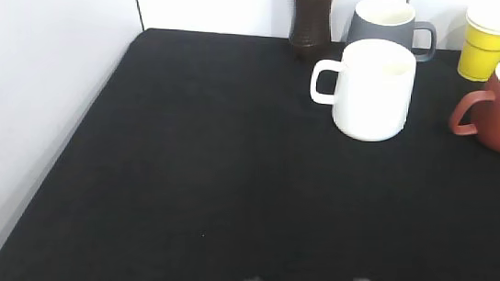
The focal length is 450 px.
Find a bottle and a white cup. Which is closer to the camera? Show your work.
Bottle: pixel (309, 38), depth: about 59.9 cm
White cup: pixel (370, 101), depth: about 47.5 cm
Compare the depths: 47.5 < 59.9
Closer: white cup
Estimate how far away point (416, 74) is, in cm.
60.9
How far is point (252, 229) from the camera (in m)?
0.411
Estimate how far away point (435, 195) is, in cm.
45.1
